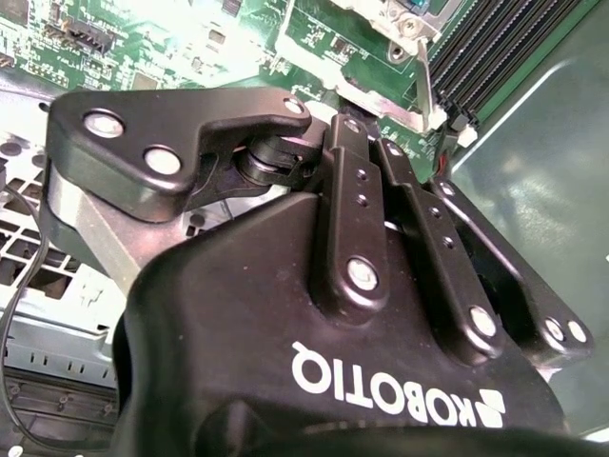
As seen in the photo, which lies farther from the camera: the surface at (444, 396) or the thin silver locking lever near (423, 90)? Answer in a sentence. Looking at the surface at (444, 396) and the thin silver locking lever near (423, 90), the one further back is the thin silver locking lever near (423, 90).
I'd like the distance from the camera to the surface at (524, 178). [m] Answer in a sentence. The distance between the lens and the surface at (524, 178) is 0.168 metres.
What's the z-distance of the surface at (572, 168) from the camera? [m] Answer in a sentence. The camera is separated from the surface at (572, 168) by 0.149 metres.
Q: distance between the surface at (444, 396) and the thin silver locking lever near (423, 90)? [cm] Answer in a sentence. The segment joining the surface at (444, 396) and the thin silver locking lever near (423, 90) has a length of 15.0 centimetres.
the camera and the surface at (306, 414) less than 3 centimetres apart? no
